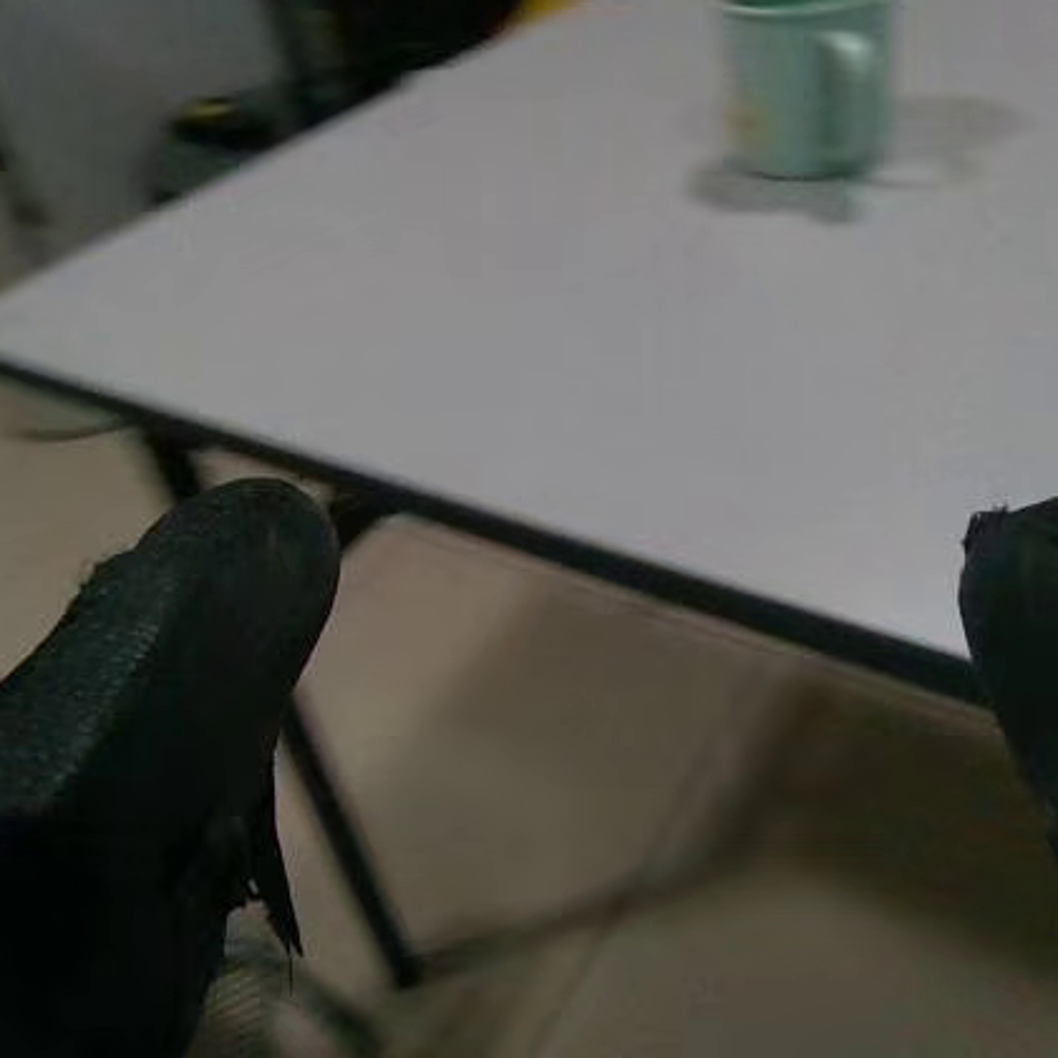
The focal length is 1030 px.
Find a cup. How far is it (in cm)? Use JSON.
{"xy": [804, 31], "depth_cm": 43.0}
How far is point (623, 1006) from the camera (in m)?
0.850
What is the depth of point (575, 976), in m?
0.875
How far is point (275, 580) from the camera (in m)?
0.084
